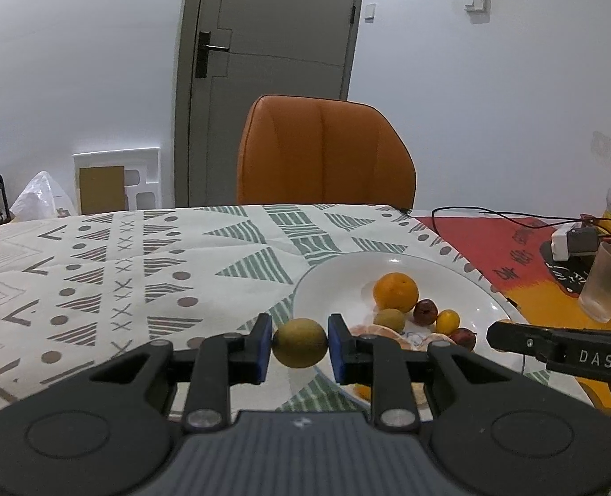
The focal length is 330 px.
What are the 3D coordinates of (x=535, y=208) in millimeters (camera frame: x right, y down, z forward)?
(655, -110, 774)

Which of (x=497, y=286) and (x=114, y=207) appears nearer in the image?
(x=497, y=286)

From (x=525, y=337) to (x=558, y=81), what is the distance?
34.35 inches

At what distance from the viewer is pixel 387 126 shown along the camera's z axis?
824 mm

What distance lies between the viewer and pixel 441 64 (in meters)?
1.02

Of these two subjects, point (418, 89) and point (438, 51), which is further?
point (418, 89)

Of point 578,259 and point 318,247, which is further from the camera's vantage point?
point 578,259

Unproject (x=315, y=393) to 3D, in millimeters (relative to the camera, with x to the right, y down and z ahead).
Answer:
(7, 107, 229)

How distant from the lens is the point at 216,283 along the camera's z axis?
1.060 ft

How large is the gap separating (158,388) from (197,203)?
1.72 m

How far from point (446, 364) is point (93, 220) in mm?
474

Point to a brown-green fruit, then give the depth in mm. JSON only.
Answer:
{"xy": [299, 342], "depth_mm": 128}

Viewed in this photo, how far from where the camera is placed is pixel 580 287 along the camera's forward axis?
0.43 metres

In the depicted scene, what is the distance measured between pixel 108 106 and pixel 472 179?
1593 mm

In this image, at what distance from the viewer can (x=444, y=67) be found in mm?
1011

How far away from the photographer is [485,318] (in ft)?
0.94

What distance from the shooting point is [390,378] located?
0.256ft

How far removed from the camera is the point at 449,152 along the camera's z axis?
107.6 centimetres
